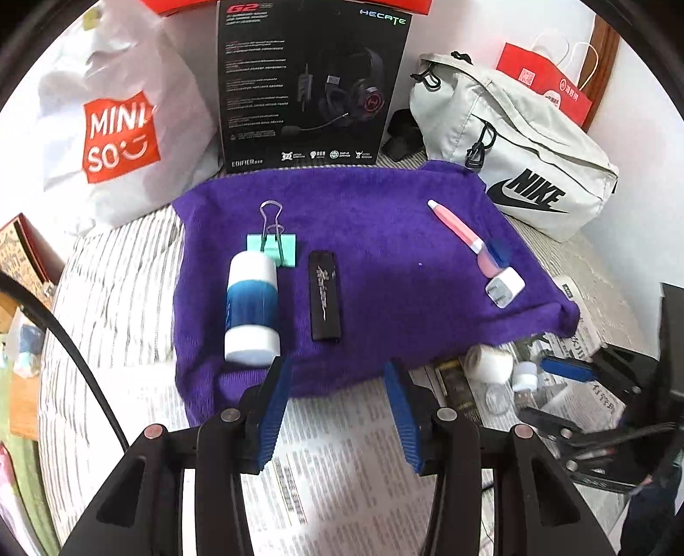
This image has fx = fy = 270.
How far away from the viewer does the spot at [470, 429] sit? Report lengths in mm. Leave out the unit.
63
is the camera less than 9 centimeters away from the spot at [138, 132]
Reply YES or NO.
NO
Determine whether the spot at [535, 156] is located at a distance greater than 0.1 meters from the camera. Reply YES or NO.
YES
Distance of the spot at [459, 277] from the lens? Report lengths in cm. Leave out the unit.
24.4
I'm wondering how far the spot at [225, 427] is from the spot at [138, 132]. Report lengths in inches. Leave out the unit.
9.5
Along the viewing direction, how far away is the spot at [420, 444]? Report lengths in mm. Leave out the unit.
63
